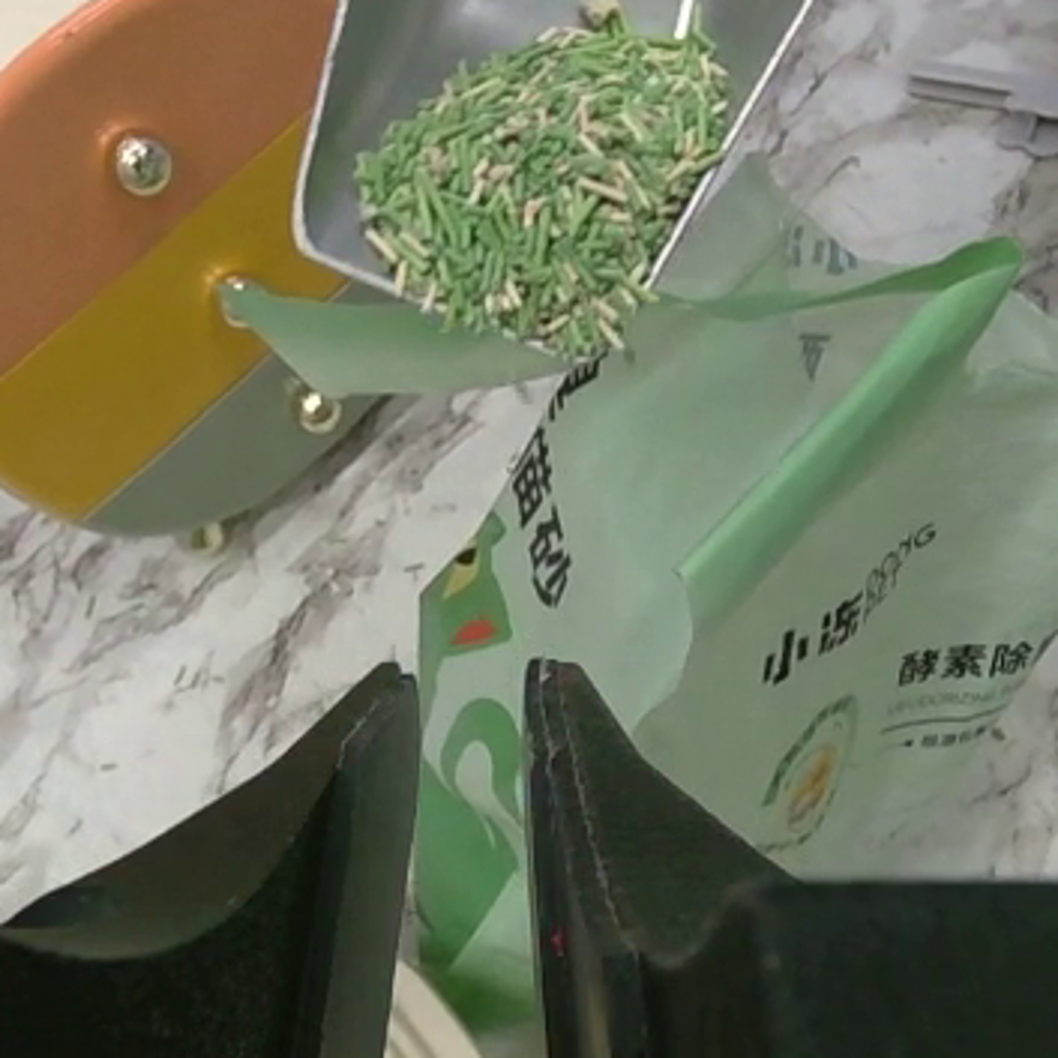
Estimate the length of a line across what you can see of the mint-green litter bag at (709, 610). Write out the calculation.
Actual span ≈ 15.1 cm
Opposite edges: (512, 474), (944, 772)
Span in pixels = √((944 - 512)² + (772 - 474)²) = 525 px
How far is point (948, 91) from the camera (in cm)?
59.2
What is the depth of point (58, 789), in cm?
54.1
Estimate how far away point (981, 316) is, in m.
0.22
